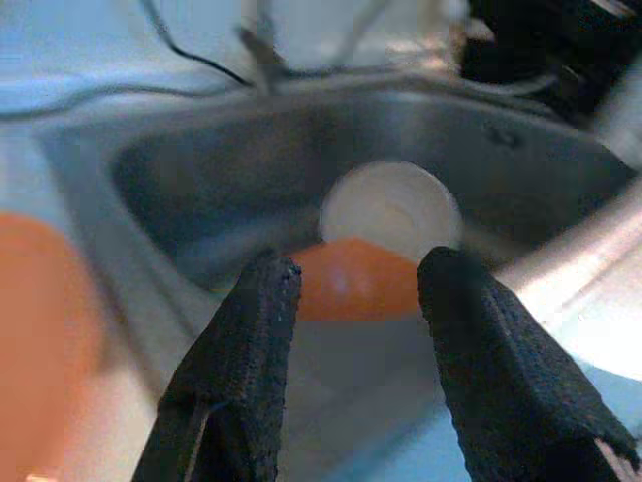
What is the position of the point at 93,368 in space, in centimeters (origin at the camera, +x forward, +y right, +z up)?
(16.1, -9.2, -4.8)

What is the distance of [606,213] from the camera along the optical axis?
1.000 feet

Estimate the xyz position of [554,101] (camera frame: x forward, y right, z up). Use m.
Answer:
(0.533, 0.311, 0.197)

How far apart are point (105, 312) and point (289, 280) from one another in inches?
5.57

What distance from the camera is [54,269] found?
0.200 meters

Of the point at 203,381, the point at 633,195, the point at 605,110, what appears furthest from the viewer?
the point at 605,110

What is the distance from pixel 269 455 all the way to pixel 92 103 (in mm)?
498

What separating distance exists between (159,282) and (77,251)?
6.5 cm

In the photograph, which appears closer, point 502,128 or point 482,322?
point 482,322

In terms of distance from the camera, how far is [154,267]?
223mm

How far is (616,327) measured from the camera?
0.672ft

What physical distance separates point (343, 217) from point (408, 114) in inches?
7.95

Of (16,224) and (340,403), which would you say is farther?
(16,224)

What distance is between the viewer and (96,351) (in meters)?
0.169

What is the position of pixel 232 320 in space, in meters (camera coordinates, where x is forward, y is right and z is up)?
(0.073, -0.016, -0.013)

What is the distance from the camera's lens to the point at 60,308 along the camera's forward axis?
0.593 ft

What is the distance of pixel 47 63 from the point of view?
0.420m

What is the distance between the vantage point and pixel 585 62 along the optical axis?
0.490 m

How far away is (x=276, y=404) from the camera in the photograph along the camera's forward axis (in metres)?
0.070

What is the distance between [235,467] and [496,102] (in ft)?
1.987

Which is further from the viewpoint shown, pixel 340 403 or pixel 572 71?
pixel 572 71

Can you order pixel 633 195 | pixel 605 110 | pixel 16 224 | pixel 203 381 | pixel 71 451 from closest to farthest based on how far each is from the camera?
pixel 203 381
pixel 71 451
pixel 16 224
pixel 633 195
pixel 605 110

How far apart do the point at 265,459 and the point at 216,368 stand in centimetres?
1.7
